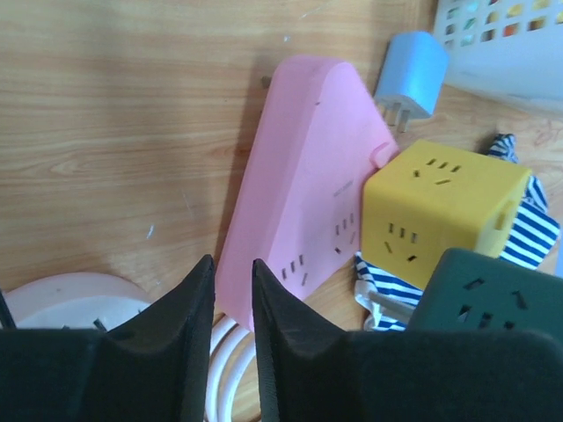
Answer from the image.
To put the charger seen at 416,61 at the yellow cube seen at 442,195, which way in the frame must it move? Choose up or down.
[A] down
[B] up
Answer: [A]
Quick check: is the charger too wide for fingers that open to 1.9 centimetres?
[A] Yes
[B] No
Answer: [A]
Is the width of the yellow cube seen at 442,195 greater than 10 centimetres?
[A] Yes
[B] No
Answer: [B]
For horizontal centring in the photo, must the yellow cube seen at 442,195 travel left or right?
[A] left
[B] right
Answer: [A]
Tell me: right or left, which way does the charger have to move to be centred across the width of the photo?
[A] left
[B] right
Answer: [A]
